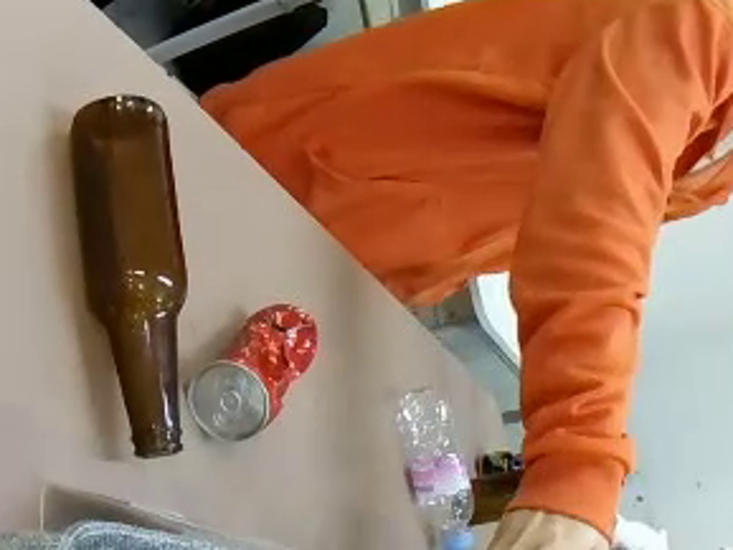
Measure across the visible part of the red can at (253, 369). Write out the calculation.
True size: about 4.6 cm
Edges: (229, 347), (284, 396)
Size in the image = sqrt((284 - 229)^2 + (396 - 347)^2) = 74 px
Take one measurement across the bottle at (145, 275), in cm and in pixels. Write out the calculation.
True size: about 5.1 cm
Edges: (87, 283), (183, 270)
Size in the image = sqrt((183 - 87)^2 + (283 - 270)^2) = 97 px
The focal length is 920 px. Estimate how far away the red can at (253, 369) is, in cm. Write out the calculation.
Distance = focal length * true size / size in the image = 920 * 4.6 / 74 = 57.2 cm
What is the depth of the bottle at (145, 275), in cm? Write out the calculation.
Distance = focal length * true size / size in the image = 920 * 5.1 / 97 = 48.4 cm
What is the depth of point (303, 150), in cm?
93.0
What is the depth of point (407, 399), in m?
0.91
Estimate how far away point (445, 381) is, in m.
1.06
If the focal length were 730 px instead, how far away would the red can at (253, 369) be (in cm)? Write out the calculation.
Distance = focal length * true size / size in the image = 730 * 4.6 / 74 = 45.4 cm
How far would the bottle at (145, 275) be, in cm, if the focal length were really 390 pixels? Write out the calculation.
Distance = focal length * true size / size in the image = 390 * 5.1 / 97 = 20.5 cm
